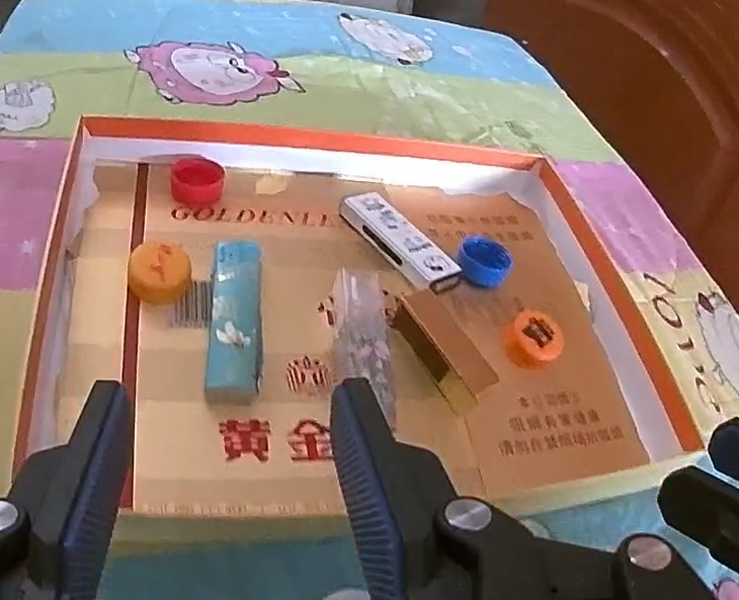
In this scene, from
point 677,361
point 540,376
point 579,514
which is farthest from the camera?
point 677,361

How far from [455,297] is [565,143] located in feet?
0.87

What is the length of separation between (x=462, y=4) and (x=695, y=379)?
1431mm

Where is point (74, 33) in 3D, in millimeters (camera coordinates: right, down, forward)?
(-240, -222, 442)

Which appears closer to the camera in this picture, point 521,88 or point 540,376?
point 540,376

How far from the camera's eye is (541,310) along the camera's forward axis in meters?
0.34

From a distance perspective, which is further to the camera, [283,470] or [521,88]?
[521,88]

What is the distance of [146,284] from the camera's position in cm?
26.4

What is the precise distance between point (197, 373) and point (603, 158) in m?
0.42

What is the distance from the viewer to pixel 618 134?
0.85 m

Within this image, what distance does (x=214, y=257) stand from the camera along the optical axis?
0.941ft

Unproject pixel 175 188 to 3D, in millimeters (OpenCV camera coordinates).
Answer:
(-105, -60, 324)

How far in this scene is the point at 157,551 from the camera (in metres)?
0.20

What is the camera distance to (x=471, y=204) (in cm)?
39.8

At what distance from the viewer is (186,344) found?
26.5 cm

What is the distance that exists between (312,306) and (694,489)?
197 mm

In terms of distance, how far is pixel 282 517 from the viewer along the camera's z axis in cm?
19.7

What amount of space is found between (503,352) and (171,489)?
0.579 ft

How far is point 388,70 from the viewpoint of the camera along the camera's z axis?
1.654 feet

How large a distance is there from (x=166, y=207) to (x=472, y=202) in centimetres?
19.5

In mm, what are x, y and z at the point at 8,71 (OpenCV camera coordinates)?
(-263, -169, 382)

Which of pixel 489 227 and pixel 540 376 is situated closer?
pixel 540 376

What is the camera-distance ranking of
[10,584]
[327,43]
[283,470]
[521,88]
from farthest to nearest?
[521,88], [327,43], [283,470], [10,584]
